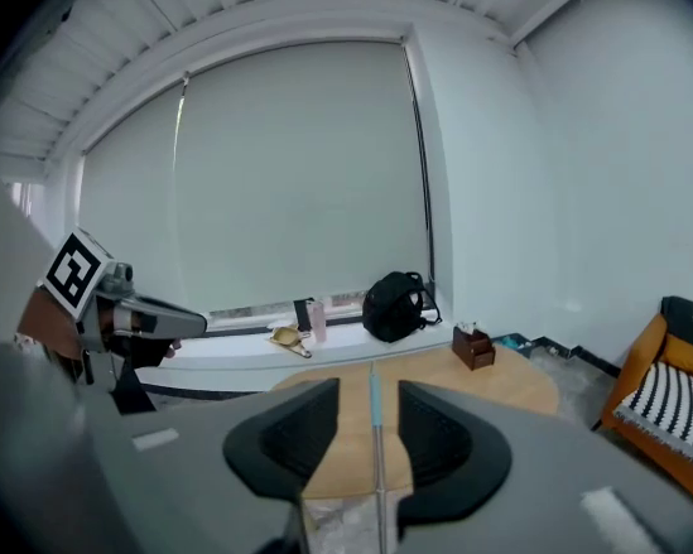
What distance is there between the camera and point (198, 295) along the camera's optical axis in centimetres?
119.5

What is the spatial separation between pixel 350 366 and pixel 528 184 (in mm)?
1514

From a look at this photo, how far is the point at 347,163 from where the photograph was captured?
1082 millimetres

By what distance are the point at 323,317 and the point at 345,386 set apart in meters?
0.533

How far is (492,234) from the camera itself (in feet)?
2.990

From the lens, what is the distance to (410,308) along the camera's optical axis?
0.963m

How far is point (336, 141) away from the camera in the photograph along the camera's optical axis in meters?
1.055

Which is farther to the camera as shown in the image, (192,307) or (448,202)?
(192,307)

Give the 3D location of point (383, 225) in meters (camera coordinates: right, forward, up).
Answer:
(0.224, 1.157, 0.326)

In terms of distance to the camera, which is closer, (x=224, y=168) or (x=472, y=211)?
(x=472, y=211)

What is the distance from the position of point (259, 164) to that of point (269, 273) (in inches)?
26.82

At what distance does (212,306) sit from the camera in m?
1.210

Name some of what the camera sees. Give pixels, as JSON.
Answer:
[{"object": "broom handle", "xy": [378, 443]}]

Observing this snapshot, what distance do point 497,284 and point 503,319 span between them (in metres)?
0.261

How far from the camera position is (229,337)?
51.32 inches

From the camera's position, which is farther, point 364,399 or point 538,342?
point 538,342

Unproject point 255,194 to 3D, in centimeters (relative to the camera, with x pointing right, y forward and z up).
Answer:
(-56.4, 109.6, 50.6)

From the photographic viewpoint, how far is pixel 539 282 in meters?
0.946
